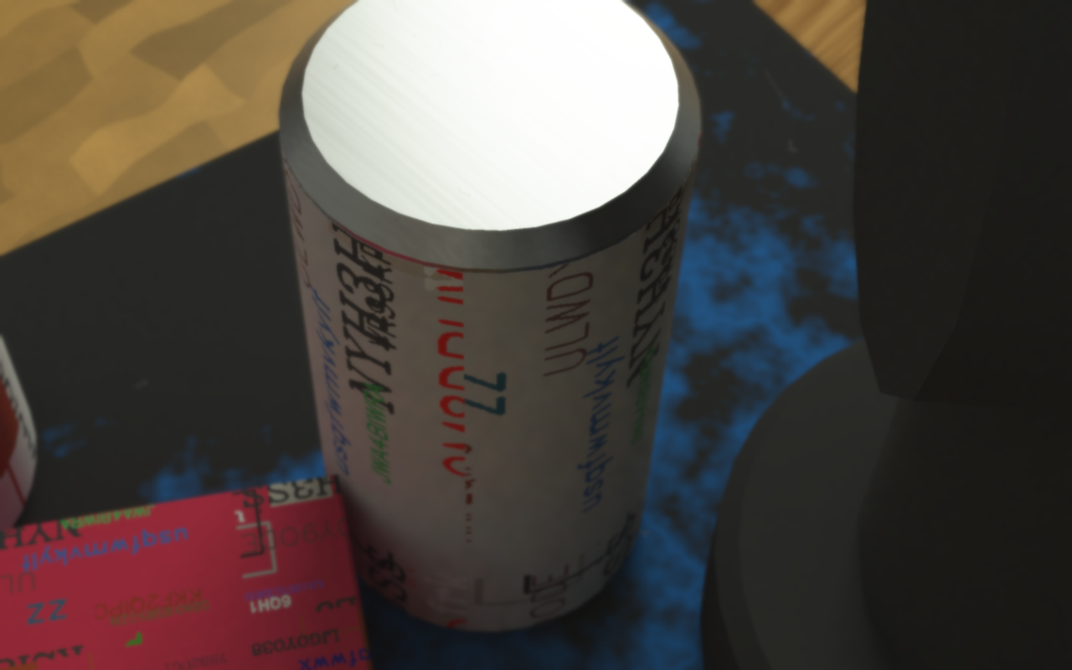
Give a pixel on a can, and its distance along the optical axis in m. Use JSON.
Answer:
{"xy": [489, 289], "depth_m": 0.245}

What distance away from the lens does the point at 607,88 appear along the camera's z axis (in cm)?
25.9

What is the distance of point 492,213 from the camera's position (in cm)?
24.2

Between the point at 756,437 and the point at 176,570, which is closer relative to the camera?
the point at 176,570

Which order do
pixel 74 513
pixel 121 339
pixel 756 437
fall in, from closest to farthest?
pixel 756 437 < pixel 74 513 < pixel 121 339

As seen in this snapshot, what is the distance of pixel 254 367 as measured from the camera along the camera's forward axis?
37.5cm

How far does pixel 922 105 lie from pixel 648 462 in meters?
0.13

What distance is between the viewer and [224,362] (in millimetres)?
375

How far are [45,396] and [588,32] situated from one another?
0.17 m

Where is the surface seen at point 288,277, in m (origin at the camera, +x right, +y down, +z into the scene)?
(-0.058, -0.013, 0.391)

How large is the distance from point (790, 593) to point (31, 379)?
0.18 m

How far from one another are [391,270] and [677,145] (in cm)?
4.7

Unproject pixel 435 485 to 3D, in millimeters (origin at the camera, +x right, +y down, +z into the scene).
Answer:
(-18, 26, 290)

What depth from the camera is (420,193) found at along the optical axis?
9.62 inches

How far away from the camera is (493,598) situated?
320 millimetres

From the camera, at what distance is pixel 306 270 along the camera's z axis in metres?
0.27

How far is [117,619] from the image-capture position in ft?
0.96

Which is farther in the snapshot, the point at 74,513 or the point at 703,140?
the point at 703,140
